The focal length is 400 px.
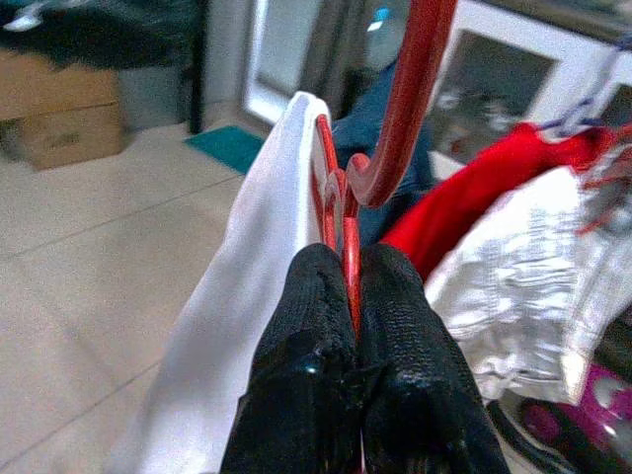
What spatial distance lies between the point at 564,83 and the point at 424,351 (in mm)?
963

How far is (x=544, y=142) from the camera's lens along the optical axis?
1.123 feet

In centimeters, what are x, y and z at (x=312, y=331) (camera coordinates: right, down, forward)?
(0.0, 1.6, 6.3)

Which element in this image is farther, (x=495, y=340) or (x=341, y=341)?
(x=495, y=340)

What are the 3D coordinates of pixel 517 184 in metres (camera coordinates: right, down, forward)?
(0.179, -0.042, 0.342)

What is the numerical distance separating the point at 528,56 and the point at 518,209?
26.84 inches

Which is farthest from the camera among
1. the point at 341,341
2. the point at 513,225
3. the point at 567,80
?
the point at 567,80

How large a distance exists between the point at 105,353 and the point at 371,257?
3.255 ft

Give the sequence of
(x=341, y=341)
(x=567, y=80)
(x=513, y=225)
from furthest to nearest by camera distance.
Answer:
1. (x=567, y=80)
2. (x=513, y=225)
3. (x=341, y=341)

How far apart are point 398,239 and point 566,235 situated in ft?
0.444

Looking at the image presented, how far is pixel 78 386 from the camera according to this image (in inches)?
33.37

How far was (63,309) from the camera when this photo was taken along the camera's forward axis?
97.2 centimetres

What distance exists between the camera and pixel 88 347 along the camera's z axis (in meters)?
0.911

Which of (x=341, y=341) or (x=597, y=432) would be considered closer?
(x=341, y=341)

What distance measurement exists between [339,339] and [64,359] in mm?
1025

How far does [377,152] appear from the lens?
66mm

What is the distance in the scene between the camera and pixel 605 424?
2.765 feet

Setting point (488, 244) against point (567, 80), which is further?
point (567, 80)

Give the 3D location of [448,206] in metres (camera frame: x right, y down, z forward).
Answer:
(0.119, -0.022, 0.344)

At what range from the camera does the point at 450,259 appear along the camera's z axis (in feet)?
1.097

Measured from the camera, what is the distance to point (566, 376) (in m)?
0.416

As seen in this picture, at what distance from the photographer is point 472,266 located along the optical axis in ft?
1.106

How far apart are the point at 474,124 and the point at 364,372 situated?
1.051 metres
